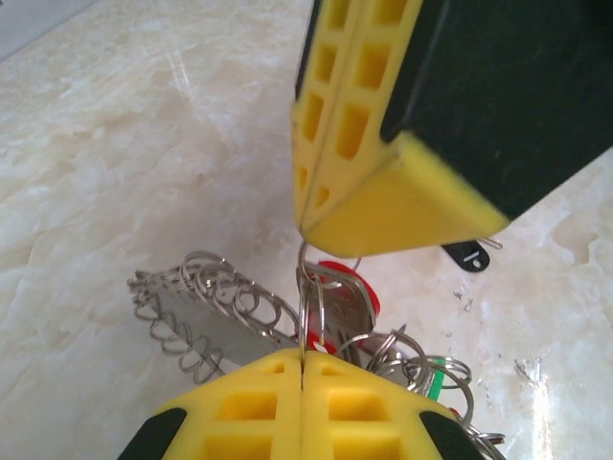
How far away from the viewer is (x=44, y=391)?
8.53 inches

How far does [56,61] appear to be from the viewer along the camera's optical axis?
0.455m

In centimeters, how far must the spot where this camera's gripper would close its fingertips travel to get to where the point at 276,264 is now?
17.0

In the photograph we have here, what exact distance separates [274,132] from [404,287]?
0.621 ft

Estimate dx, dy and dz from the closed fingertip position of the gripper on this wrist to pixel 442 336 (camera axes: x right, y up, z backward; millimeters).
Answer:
(84, -28, -131)

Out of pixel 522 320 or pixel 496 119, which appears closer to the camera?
pixel 496 119

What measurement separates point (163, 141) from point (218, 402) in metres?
0.327

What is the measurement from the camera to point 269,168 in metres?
0.322

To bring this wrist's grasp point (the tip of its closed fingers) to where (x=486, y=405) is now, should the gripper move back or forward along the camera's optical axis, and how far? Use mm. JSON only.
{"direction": "forward", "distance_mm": 107}

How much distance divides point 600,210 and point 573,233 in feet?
0.116

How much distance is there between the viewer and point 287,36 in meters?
0.465

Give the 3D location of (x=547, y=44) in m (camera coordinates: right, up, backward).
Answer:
(0.038, 0.029, -0.058)

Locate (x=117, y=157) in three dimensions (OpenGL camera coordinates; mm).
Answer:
(-166, 69, -340)

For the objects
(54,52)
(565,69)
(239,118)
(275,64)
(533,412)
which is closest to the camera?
(565,69)

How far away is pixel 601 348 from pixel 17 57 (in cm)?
65.1

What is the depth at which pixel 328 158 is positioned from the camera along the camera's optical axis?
0.079 metres

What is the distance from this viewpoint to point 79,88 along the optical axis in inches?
16.36

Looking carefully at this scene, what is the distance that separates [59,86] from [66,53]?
81mm

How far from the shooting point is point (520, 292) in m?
0.240

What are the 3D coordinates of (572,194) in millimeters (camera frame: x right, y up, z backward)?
(210, 30, -288)

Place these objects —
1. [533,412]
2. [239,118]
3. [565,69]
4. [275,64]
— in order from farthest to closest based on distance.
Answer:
[275,64], [239,118], [533,412], [565,69]

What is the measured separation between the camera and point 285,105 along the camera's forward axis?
0.376m

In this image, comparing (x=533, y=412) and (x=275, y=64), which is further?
(x=275, y=64)

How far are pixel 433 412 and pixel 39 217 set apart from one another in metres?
0.334

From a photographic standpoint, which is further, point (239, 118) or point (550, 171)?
point (239, 118)

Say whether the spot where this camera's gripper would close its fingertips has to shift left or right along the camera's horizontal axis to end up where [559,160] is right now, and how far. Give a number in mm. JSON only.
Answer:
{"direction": "right", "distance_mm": 49}

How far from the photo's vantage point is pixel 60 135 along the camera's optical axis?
365 millimetres
